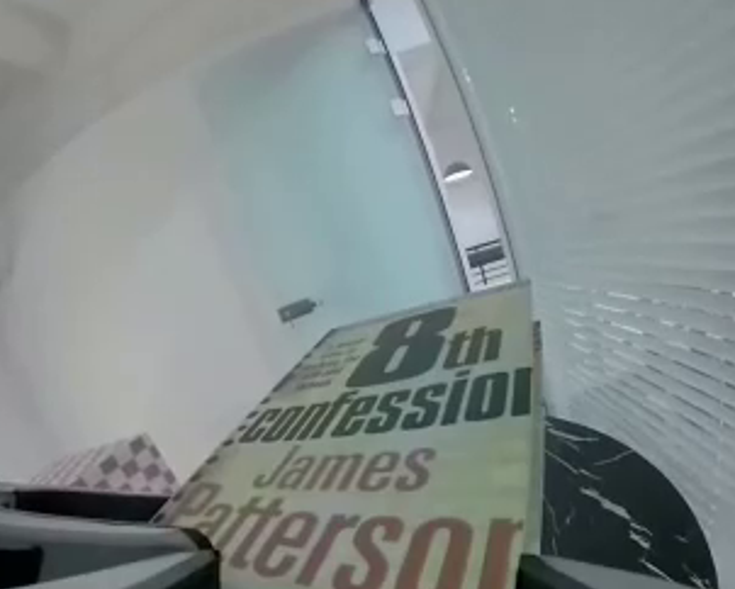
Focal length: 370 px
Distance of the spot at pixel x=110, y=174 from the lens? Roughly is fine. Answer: I'd estimate 190 centimeters.
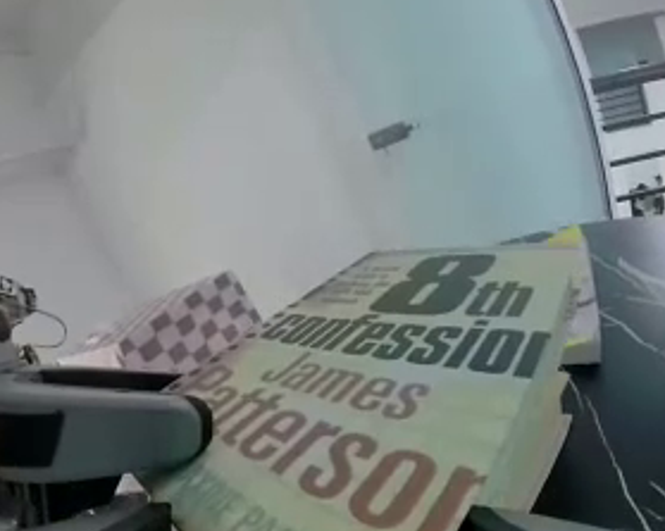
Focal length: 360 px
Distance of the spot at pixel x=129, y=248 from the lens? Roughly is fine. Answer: I'd estimate 251 centimeters.
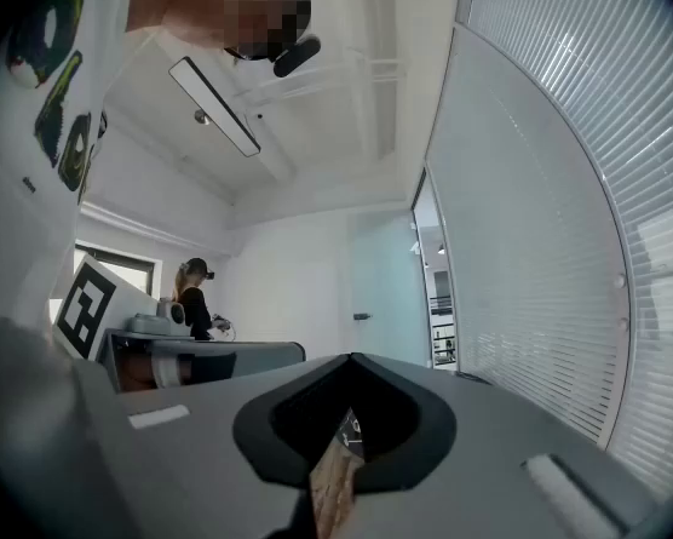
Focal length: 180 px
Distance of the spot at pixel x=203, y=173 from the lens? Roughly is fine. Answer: I'd estimate 251 centimeters.
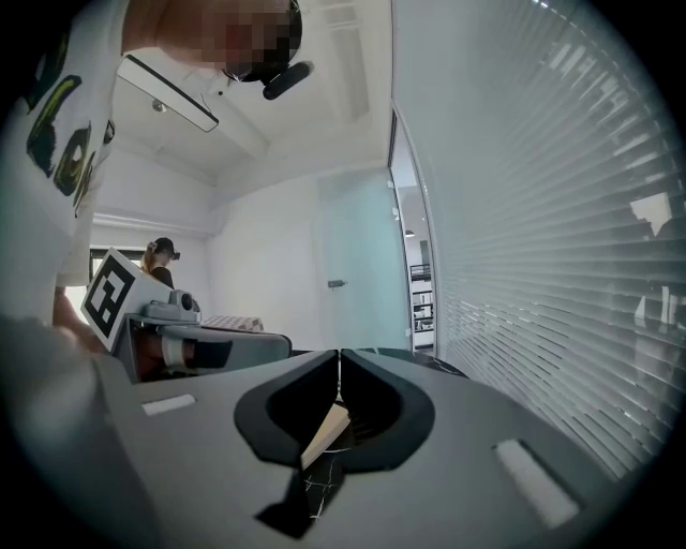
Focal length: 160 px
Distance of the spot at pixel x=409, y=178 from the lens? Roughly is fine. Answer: I'd estimate 185 centimeters.
